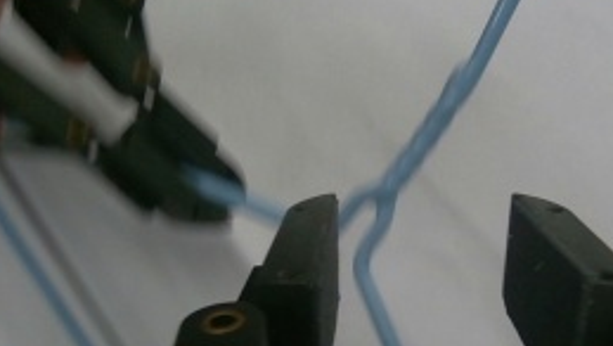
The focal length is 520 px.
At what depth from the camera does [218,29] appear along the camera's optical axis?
10.17 inches

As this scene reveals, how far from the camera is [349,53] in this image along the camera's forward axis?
0.787 ft

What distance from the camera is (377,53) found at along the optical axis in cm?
23.7

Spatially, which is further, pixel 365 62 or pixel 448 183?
pixel 365 62

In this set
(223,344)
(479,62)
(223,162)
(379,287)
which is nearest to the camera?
(223,344)

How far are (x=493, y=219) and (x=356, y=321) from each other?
66mm

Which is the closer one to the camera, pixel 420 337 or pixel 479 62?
pixel 420 337

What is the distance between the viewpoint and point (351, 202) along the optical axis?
0.205m

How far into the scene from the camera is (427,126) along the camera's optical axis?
21.5 centimetres

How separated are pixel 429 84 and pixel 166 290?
0.453ft

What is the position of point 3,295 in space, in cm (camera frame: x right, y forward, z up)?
(-11.6, 21.2, -4.8)

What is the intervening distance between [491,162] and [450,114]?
28 millimetres

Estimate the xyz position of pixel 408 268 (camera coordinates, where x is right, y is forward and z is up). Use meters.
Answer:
(0.038, 0.189, -0.036)

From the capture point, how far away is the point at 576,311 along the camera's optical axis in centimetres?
6.8

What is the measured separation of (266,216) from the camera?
0.684 ft

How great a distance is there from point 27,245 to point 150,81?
105 mm

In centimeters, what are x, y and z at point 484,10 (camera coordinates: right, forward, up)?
(8.4, 23.9, 7.6)

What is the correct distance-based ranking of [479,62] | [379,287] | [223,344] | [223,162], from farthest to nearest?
[479,62]
[379,287]
[223,162]
[223,344]

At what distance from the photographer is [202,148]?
0.158 metres

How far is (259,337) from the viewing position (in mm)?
65

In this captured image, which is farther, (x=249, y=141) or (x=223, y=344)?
(x=249, y=141)

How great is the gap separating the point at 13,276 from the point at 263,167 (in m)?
0.106

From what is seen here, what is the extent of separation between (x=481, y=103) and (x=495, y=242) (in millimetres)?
64
